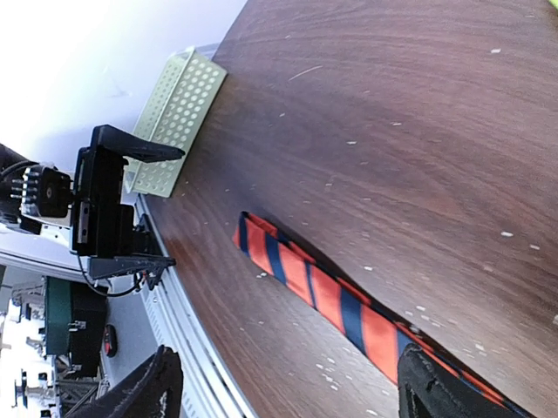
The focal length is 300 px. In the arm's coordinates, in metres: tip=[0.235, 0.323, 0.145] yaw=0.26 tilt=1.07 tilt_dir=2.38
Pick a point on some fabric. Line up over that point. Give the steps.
Fabric: at (380, 333)
Spot straight below the gripper: (419, 339)
Error right in the picture ≈ -0.025 m
Error up in the picture ≈ 0.008 m
Picture right, in the arm's axes = (cos(yaw), sin(yaw)) = (cos(0.26), sin(0.26)) = (0.966, 0.257)
Picture up, in the arm's axes = (-sin(yaw), cos(yaw)) = (-0.257, 0.966)
Move = error right × picture right + error up × picture up = -0.025 × (0.966, 0.257) + 0.008 × (-0.257, 0.966) = (-0.026, 0.001) m
Target = tip + move = (0.235, 0.323) + (-0.026, 0.001) = (0.209, 0.324) m
Distance to move = √((-0.026)² + 0.001²) = 0.026 m
Already lined up (within 0.02 m)? 0.026 ≥ 0.02, so no
